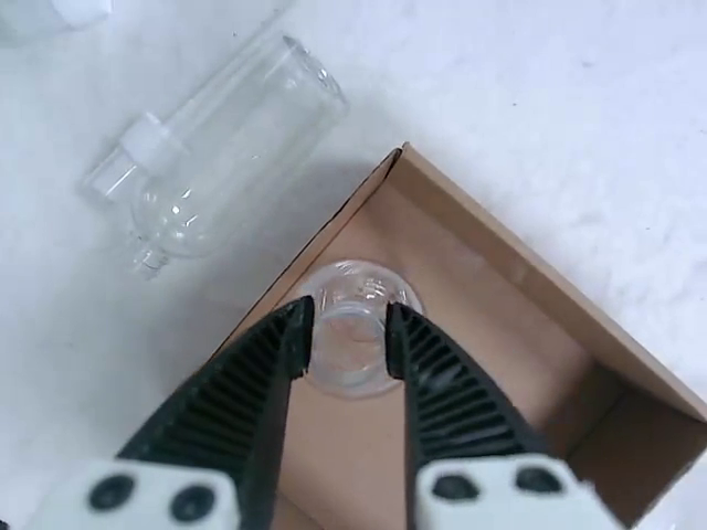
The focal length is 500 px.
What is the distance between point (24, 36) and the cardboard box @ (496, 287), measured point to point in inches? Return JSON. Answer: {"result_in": 9.9}
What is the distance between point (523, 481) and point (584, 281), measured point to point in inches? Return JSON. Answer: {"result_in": 7.1}
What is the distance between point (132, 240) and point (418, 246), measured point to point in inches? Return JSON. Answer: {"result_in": 5.2}
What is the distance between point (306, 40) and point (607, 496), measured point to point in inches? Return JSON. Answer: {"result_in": 9.4}
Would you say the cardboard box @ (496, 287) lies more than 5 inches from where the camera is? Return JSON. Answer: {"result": true}
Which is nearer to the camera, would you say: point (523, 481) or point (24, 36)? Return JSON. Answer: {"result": "point (523, 481)"}
